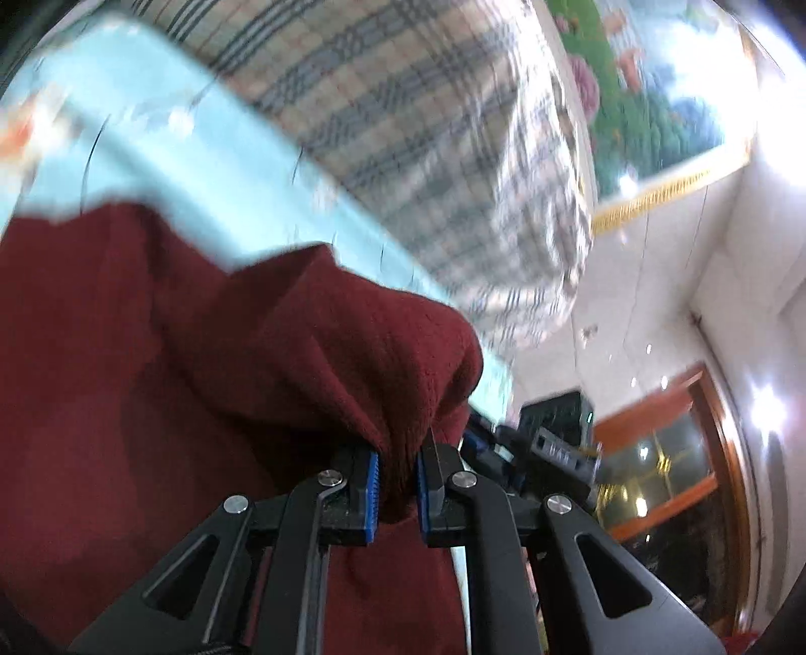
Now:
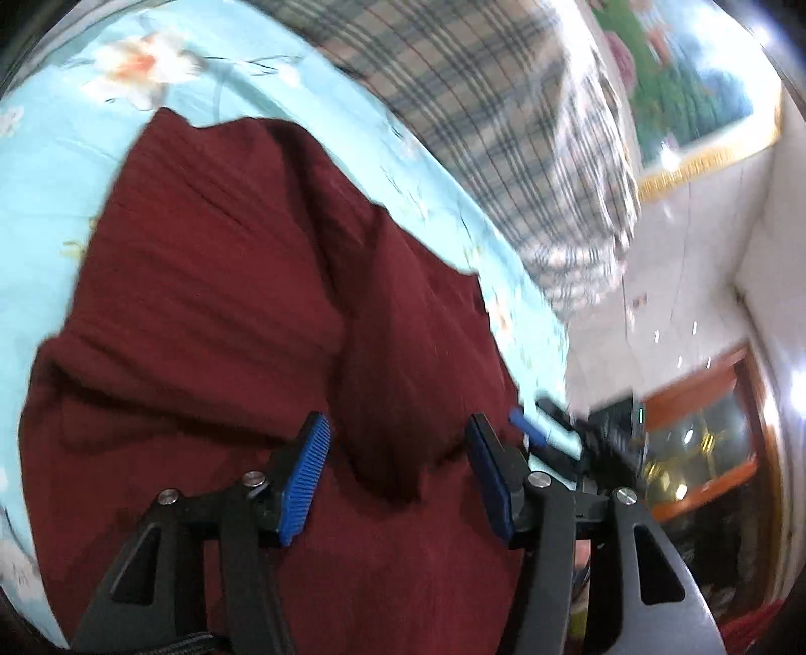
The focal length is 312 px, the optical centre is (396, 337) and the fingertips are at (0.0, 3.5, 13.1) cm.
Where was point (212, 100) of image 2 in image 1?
[82, 169]
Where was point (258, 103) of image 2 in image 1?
[130, 165]
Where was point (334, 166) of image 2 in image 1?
[199, 256]
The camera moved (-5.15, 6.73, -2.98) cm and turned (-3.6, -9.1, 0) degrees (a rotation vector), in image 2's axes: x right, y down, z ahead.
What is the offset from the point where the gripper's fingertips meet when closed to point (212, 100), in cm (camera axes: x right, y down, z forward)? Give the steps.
Same point in image 1: (82, 169)
Lens distortion: too large to triangulate
Estimated depth: about 15.4 cm
Right of the camera: about -14.1 cm
Down from the camera: about -18.2 cm
Offset = (right, down, depth) - fingertips = (-14.1, -18.2, 15.4) - (0.0, 3.5, 13.1) = (-14.1, -21.7, 2.3) cm
Is that point where the fingertips would close? no
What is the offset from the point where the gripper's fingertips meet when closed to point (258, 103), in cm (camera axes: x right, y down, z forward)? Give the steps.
Same point in image 1: (130, 165)
Lens distortion: too large to triangulate
Estimated depth: about 18.7 cm
Right of the camera: about -11.6 cm
Down from the camera: about -19.8 cm
Offset = (right, down, depth) - fingertips = (-11.6, -19.8, 18.7) - (0.0, 3.5, 13.1) = (-11.6, -23.3, 5.6) cm
Is that point where the fingertips would close? no
